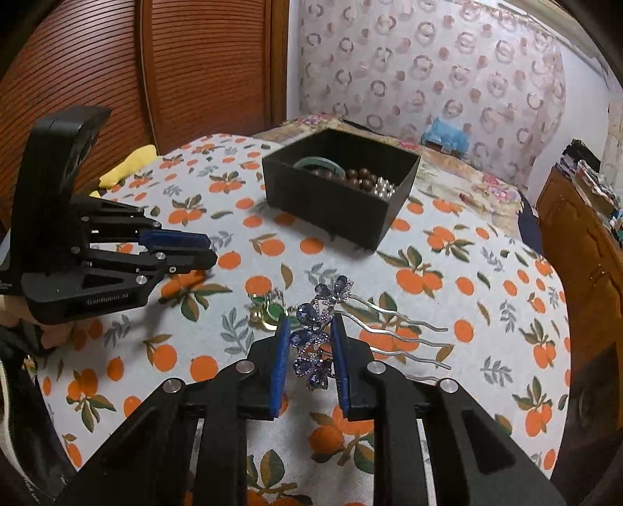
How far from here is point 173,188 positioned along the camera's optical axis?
0.284 metres

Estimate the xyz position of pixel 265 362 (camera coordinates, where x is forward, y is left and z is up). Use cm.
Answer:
(8.3, 1.7, -3.8)

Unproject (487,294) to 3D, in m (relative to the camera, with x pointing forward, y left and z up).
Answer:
(0.182, -0.169, -0.030)

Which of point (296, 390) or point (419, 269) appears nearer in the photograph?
point (296, 390)

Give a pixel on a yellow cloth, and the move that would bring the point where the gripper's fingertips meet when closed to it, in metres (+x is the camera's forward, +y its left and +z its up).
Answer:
(132, 164), offset (0.367, 0.501, 0.315)

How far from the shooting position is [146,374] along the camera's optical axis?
12.9 cm

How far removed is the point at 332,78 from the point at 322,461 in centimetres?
233.0

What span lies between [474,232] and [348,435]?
254 millimetres

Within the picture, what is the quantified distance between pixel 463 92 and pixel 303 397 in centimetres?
212.3

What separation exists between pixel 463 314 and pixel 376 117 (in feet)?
6.823

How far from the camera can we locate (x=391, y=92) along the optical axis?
151.8cm

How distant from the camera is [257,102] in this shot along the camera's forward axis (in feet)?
3.533

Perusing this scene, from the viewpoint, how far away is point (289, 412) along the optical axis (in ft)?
0.410

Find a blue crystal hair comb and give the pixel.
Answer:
(308, 315)

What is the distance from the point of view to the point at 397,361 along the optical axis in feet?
0.481

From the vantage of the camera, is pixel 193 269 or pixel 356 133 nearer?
pixel 193 269

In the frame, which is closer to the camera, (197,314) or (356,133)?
(197,314)

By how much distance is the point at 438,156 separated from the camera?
42.69 inches

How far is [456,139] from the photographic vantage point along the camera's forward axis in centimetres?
143.6
